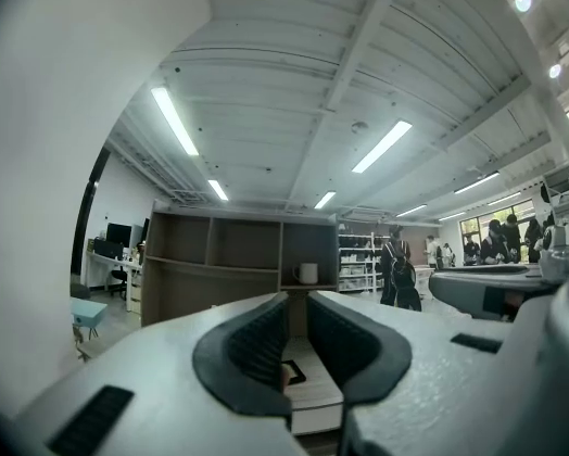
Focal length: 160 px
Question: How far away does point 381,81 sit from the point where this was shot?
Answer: 47.1 in

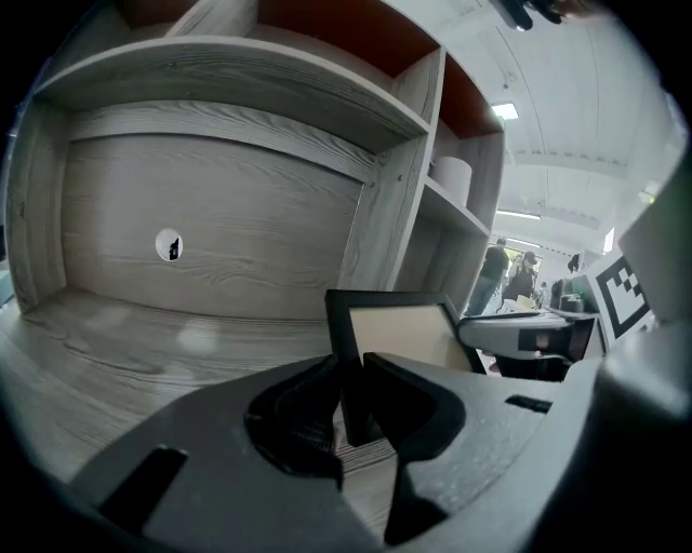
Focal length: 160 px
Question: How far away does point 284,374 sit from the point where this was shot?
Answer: 2.7 in

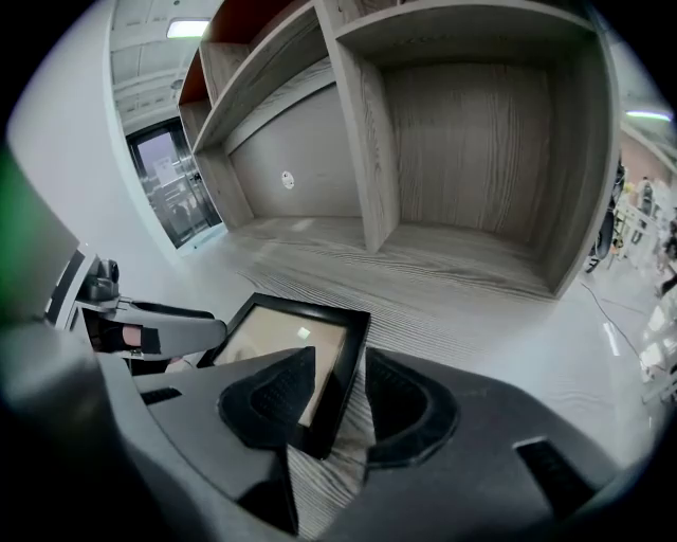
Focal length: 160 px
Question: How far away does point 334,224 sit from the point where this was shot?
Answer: 13.7 in

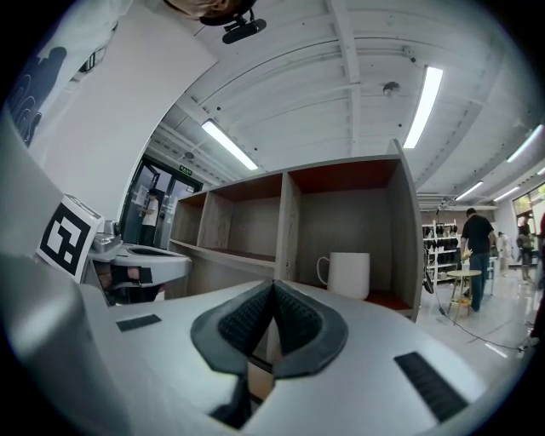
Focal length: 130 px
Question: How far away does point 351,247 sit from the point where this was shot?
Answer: 11.8 in

